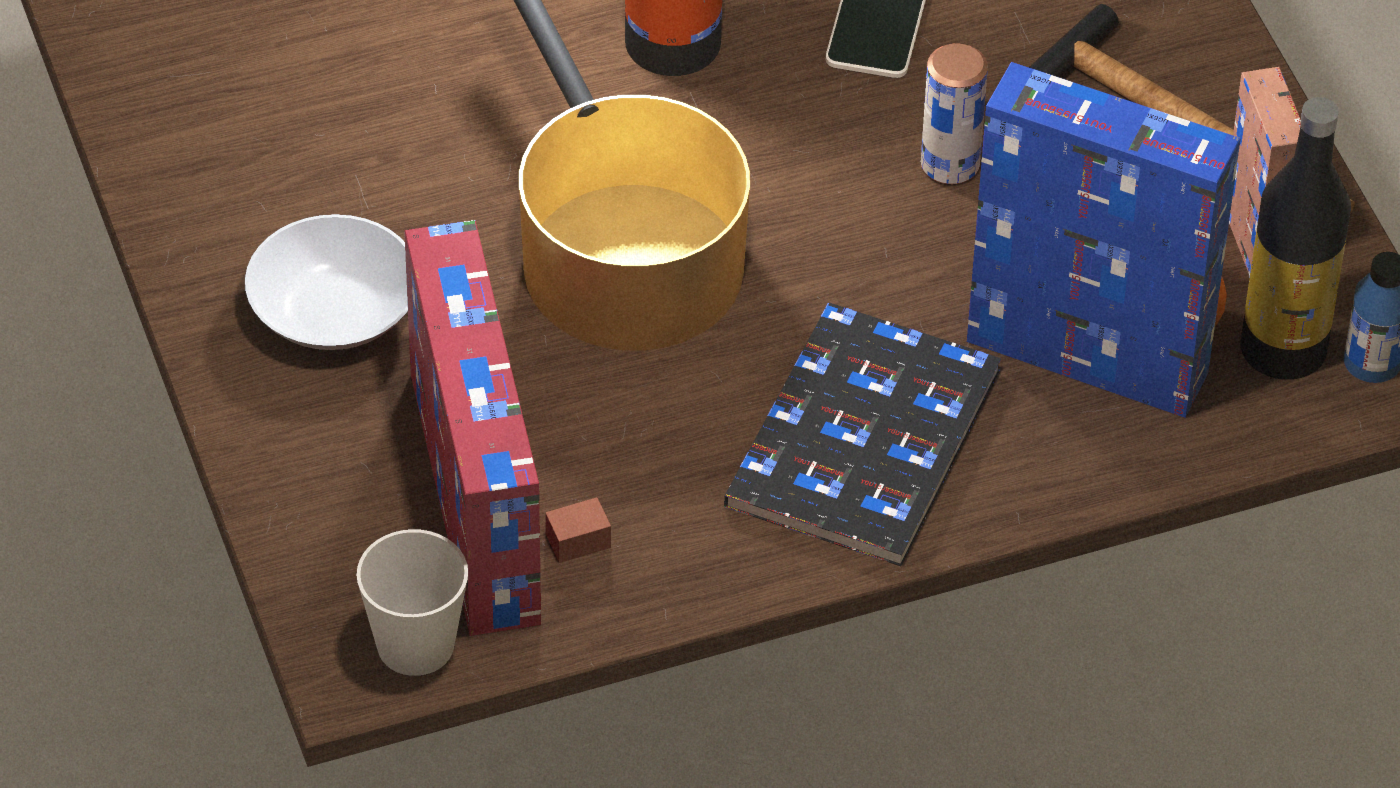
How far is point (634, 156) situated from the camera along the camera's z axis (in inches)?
181.45

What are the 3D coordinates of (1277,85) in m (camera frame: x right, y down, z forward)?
(0.499, -0.266, 4.489)

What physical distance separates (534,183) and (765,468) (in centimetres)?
34.7

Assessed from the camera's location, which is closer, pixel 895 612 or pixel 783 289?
pixel 783 289

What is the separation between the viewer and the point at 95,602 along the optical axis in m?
5.286

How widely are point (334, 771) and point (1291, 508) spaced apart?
103.5 cm

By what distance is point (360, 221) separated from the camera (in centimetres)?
455.5

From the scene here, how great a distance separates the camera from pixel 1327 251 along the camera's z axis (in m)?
4.385

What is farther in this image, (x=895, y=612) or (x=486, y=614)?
(x=895, y=612)

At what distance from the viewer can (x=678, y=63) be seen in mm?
4716

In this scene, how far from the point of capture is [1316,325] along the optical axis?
4.459 metres

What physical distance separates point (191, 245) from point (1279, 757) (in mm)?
1285

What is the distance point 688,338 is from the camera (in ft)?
14.845

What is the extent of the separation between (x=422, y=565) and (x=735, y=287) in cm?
43.3

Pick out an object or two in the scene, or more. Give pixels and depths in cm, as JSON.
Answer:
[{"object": "book", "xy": [863, 434], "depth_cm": 444.0}]

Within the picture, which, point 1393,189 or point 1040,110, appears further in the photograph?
point 1393,189

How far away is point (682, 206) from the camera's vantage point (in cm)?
462.1

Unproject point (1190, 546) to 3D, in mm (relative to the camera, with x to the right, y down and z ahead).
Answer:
(505, 157, 5353)
